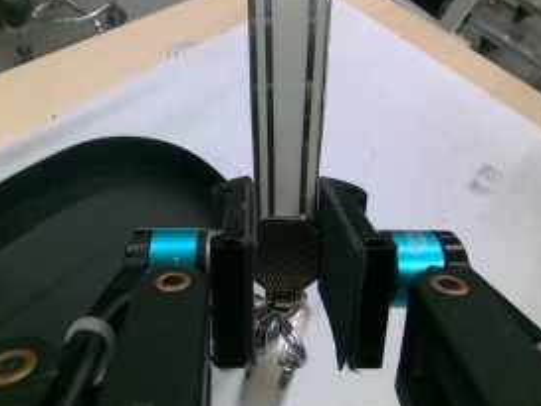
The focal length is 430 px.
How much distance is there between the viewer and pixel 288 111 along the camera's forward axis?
3.26 inches

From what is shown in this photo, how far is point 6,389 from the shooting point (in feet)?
0.15

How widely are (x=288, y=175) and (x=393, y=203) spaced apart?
0.30 metres

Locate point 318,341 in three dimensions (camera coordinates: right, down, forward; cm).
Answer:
(3.0, 8.9, 28.0)

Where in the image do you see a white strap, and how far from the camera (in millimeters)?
[290, 76], 81 millimeters

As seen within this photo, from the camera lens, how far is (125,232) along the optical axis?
0.28 m

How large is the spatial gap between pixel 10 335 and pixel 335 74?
14.67 inches

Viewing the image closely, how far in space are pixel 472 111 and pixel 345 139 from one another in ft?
0.59

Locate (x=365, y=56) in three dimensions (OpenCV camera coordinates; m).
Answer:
(0.107, -0.166, 0.489)

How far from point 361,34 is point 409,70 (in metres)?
0.07

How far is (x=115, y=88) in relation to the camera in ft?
1.17

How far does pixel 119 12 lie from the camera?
1.42 m

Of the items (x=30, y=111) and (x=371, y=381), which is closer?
(x=371, y=381)

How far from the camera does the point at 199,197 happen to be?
313 mm

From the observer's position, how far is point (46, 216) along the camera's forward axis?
0.27 meters

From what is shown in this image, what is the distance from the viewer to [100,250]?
270 millimetres

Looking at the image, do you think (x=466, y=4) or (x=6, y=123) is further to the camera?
(x=466, y=4)

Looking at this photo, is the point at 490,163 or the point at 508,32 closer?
the point at 490,163
